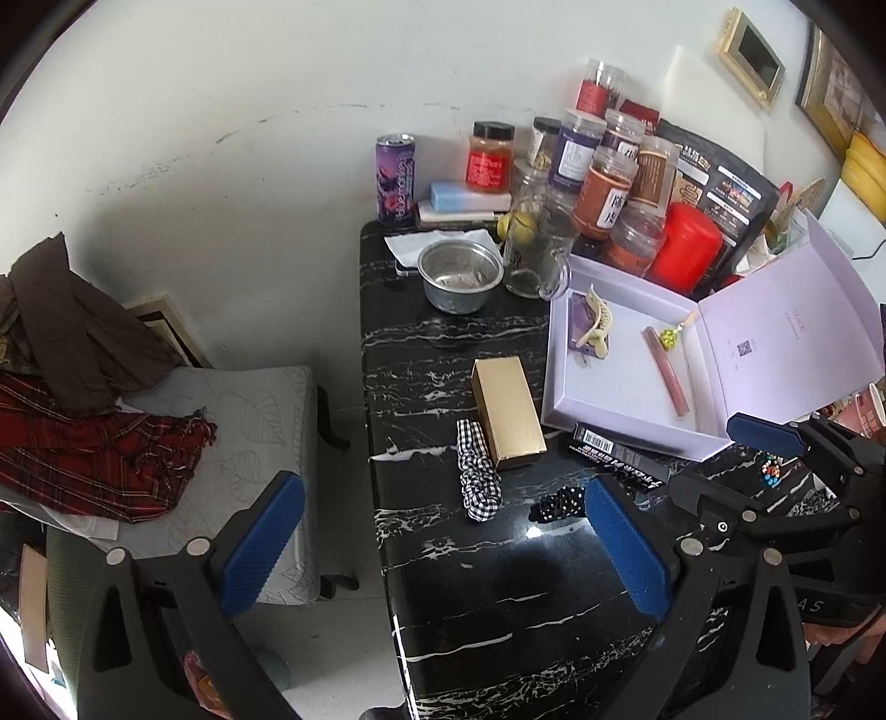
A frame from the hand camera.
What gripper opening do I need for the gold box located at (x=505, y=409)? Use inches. My estimate is 2.0 inches.
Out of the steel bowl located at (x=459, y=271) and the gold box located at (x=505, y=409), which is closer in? Going with the gold box.
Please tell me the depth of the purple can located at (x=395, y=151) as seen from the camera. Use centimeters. The depth is 38.3 centimeters.
